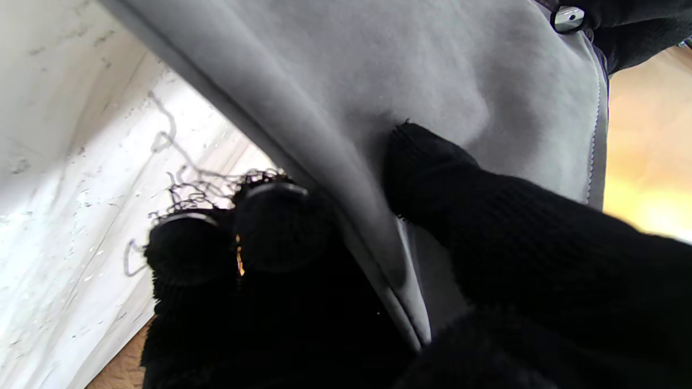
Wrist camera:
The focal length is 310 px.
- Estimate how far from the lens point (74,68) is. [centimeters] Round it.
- 11 centimeters
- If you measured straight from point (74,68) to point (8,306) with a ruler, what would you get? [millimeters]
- 163 millimeters
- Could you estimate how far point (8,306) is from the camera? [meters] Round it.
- 0.17 meters
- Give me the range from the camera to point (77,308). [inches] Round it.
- 10 inches
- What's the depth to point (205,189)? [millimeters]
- 295 millimeters
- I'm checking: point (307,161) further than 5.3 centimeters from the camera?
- yes
